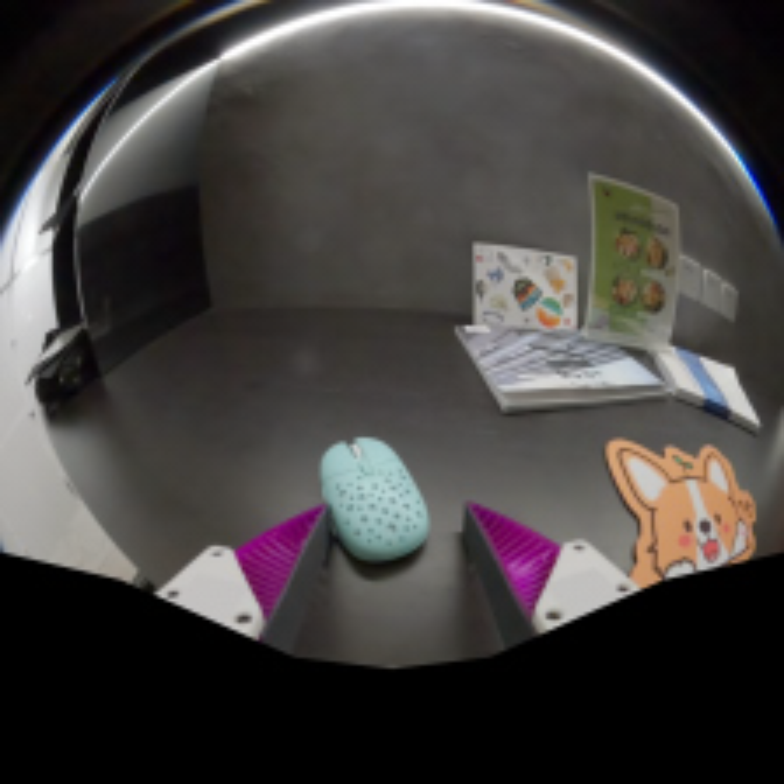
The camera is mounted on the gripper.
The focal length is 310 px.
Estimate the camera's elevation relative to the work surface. The camera is at 17.9 centimeters.
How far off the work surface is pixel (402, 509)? It's 4.2 centimeters up.
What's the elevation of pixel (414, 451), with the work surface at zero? Its height is 0.0 centimeters.
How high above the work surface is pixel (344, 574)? Its height is 0.0 centimeters.
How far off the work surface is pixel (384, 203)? Its height is 22.4 centimeters.
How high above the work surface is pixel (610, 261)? It's 16.0 centimeters up.
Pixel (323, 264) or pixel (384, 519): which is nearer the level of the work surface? Pixel (384, 519) is lower.
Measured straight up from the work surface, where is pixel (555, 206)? Its height is 24.3 centimeters.
